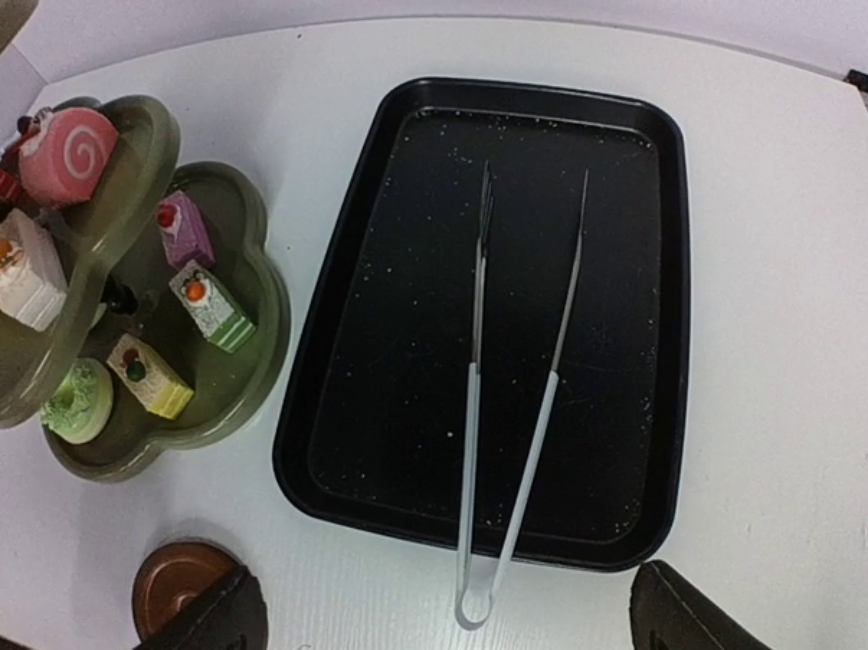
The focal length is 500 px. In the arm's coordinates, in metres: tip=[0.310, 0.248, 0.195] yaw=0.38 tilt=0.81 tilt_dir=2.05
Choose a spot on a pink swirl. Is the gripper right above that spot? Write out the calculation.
Pink swirl: at (68, 153)
Where the gripper would land: (483, 546)
Error right in the image ≈ -0.212 m
Error up in the image ≈ 0.191 m
Image right, in the arm's axes = (cos(yaw), sin(yaw)) = (cos(0.38), sin(0.38)) = (0.929, 0.371)
Image up, in the arm's axes = (-sin(yaw), cos(yaw)) = (-0.371, 0.929)
Move = error right * image right + error up * image up = -0.212 * (0.929, 0.371) + 0.191 * (-0.371, 0.929) = (-0.268, 0.099) m
Target = tip + move = (0.310, 0.248) + (-0.268, 0.099) = (0.042, 0.347) m
Distance to move = sqrt((-0.268)^2 + 0.099^2) = 0.286 m
Lined up (within 0.02 m)? 0.286 >= 0.02, so no
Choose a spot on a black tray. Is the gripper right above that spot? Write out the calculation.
Black tray: at (657, 331)
Where the gripper would land: (483, 546)
Error right in the image ≈ 0.120 m
Error up in the image ≈ 0.128 m
Image right, in the arm's axes = (cos(yaw), sin(yaw)) = (cos(0.38), sin(0.38)) = (0.929, 0.371)
Image up, in the arm's axes = (-sin(yaw), cos(yaw)) = (-0.371, 0.929)
Move = error right * image right + error up * image up = 0.120 * (0.929, 0.371) + 0.128 * (-0.371, 0.929) = (0.064, 0.163) m
Target = tip + move = (0.310, 0.248) + (0.064, 0.163) = (0.374, 0.411) m
Distance to move = sqrt(0.064^2 + 0.163^2) = 0.175 m
Lined up (within 0.02 m)? 0.175 >= 0.02, so no
